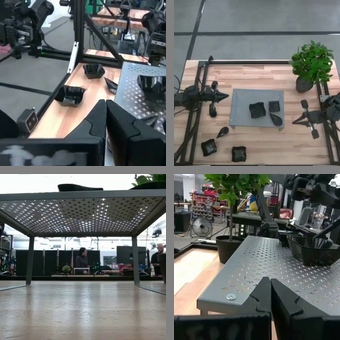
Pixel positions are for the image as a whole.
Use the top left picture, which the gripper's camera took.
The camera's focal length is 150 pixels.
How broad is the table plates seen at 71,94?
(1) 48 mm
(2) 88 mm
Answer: 2
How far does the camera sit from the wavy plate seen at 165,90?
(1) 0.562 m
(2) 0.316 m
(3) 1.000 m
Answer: 2
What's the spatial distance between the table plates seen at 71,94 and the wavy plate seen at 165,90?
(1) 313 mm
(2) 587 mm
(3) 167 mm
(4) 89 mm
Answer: 1
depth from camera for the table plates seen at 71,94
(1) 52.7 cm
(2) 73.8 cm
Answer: 1
